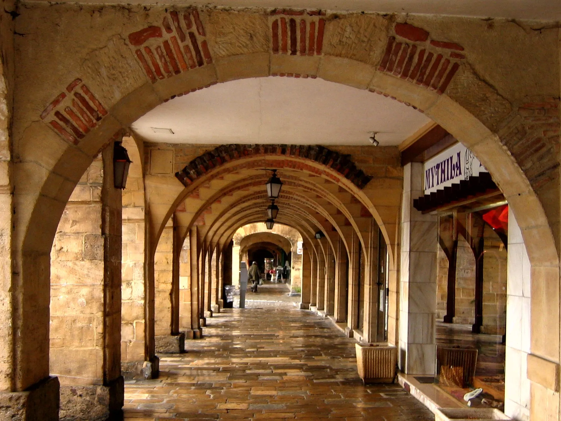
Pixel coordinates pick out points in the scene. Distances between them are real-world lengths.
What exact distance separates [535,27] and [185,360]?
698 centimetres

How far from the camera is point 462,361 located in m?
6.03

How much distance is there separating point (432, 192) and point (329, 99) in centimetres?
201

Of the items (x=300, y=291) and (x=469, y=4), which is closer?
(x=469, y=4)

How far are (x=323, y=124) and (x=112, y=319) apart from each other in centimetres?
298

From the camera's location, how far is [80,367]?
483 cm

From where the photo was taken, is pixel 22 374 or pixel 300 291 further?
pixel 300 291

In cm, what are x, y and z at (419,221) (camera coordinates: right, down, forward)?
(172, 13, 684)

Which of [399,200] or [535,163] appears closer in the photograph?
[535,163]

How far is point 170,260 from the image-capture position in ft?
28.2

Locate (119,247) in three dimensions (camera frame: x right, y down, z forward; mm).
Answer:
(-1565, 354, 5330)

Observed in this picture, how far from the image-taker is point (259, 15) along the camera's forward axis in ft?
9.99

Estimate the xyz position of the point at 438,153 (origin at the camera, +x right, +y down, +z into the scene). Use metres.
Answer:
(1.78, -0.63, 6.21)

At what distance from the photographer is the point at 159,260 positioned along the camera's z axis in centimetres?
859

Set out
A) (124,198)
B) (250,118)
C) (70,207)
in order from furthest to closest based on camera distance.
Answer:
(124,198) → (250,118) → (70,207)

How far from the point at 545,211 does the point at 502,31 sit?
104cm

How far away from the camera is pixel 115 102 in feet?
9.91

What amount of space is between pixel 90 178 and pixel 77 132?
2000mm

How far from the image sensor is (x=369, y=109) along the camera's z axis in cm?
533

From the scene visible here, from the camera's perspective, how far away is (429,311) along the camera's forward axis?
683 centimetres

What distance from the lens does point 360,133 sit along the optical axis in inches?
254

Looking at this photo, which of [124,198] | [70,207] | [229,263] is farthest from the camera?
[229,263]

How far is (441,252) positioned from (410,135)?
1.58 metres
